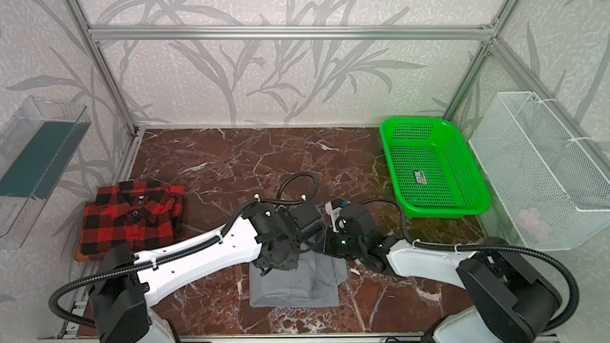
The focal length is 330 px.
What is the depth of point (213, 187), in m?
1.07
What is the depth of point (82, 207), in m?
0.95
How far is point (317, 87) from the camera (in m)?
1.17
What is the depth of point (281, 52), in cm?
105.5
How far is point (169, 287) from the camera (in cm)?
45.1
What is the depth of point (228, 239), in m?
0.50
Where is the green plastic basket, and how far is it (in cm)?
(434, 174), 110.9 cm
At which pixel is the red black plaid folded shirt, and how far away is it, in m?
(125, 211), 0.909 m
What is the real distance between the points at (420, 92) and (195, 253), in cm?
103.7
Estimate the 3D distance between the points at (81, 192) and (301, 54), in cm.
80.4
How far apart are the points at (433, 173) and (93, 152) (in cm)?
112.9
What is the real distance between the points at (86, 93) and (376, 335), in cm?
107.5
